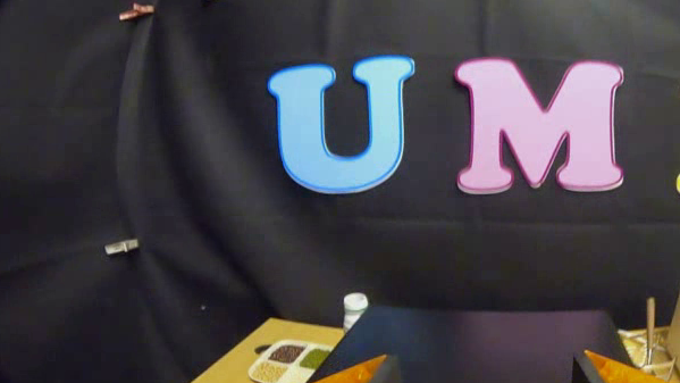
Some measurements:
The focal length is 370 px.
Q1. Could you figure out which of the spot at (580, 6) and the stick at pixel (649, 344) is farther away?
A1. the spot at (580, 6)

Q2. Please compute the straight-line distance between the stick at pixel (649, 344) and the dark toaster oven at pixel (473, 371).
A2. 40.2cm

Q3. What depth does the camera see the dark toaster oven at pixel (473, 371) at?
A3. 31.2cm

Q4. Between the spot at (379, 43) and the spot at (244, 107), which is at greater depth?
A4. the spot at (244, 107)

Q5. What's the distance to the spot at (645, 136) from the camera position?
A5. 58.2cm

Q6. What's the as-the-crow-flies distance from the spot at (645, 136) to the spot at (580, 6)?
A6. 37.5cm

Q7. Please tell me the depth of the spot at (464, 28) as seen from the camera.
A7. 70.3cm

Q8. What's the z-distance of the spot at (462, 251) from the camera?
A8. 76.6cm

